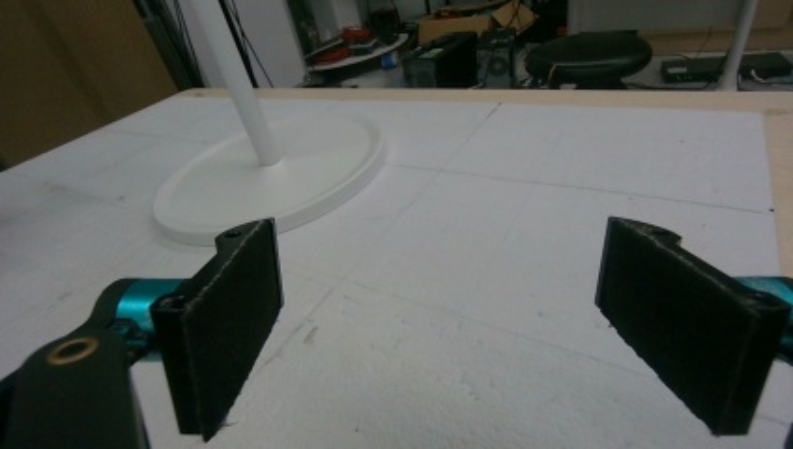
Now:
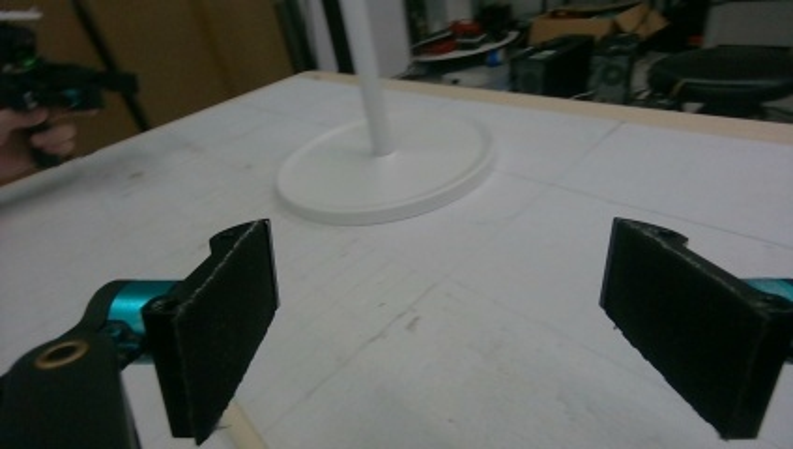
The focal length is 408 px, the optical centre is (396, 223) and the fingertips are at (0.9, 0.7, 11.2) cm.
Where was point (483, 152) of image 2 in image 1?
[371, 148]
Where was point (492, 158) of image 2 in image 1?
[381, 152]
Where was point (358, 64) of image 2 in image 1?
[224, 70]
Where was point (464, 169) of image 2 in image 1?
[353, 167]
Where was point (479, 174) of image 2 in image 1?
[370, 170]
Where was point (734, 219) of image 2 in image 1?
[601, 178]
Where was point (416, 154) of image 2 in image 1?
[303, 159]
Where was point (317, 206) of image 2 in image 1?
[199, 229]
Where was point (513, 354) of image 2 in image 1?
[415, 346]
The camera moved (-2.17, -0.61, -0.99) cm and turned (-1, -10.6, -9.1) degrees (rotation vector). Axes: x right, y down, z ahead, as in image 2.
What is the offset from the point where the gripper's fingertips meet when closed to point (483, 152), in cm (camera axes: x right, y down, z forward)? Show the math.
Same point in image 1: (371, 148)
Lens distortion: small
With the camera's turn undone = (371, 148) rotated by (1, 10.6, 9.1) degrees = (459, 143)
Shift in x = 459 − 483 = -24 px
Pixels from centre = 459 − 396 = 63 px
Depth = (focal length × move right − pixels from centre × move ahead) ÷ shift = (408 × (-2.17) − 63 × (-0.99)) ÷ (-24) = (-885.36 − (-62.37)) ÷ (-24) = -822.99 ÷ (-24) = 34.3 cm
Right of the camera = (x − centre x) × depth ÷ focal length = (483 − 396) × 34.3 ÷ 408 = 7.3 cm
Down from the camera = (y − centre y) × depth ÷ focal length = (152 − 223) × 34.3 ÷ 408 = -6.0 cm
From the fingertips = (right, down, depth) − fingertips = (7.3, -6.0, 34.3) − (0.9, 0.7, 11.2) = (6.4, -6.7, 23.1) cm
Between the fingers? no
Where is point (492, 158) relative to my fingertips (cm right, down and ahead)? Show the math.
Same point in image 1: (381, 152)
Lens distortion: small
With the camera's turn undone = (381, 152) rotated by (1, 10.6, 9.1) degrees = (469, 148)
Shift in x = 469 − 492 = -23 px
Pixels from centre = 469 − 396 = 73 px
Depth = (focal length × move right − pixels from centre × move ahead) ÷ shift = (408 × (-2.17) − 73 × (-0.99)) ÷ (-23) = (-885.36 − (-72.27)) ÷ (-23) = -813.09 ÷ (-23) = 35.4 cm
Right of the camera = (x − centre x) × depth ÷ focal length = (492 − 396) × 35.4 ÷ 408 = 8.3 cm
Down from the camera = (y − centre y) × depth ÷ focal length = (158 − 223) × 35.4 ÷ 408 = -5.6 cm
From the fingertips = (right, down, depth) − fingertips = (8.3, -5.6, 35.4) − (0.9, 0.7, 11.2) = (7.4, -6.3, 24.2) cm
Between the fingers? no
